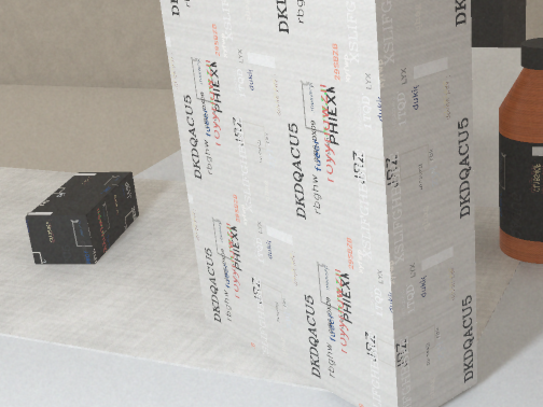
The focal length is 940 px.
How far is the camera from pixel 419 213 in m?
0.40

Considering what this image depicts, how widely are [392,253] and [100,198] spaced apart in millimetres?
312

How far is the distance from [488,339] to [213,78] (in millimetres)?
202

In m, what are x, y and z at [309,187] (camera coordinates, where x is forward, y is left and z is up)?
(0.428, -0.017, 0.007)

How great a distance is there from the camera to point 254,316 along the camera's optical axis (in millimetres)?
502

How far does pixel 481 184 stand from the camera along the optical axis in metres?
0.72

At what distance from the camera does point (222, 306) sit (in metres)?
0.53

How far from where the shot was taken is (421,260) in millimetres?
410

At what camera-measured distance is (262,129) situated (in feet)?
1.46

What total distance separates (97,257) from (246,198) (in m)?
0.21

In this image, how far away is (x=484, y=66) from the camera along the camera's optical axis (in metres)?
1.06

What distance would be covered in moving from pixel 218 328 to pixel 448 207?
0.596ft

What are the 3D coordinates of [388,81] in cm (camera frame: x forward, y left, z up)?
(37.2, -4.6, 4.9)

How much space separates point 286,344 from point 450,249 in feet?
0.36

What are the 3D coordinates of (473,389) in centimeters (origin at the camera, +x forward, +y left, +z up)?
(45.8, -10.0, -9.2)

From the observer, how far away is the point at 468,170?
16.38 inches

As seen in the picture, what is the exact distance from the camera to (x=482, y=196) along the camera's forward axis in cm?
69.3
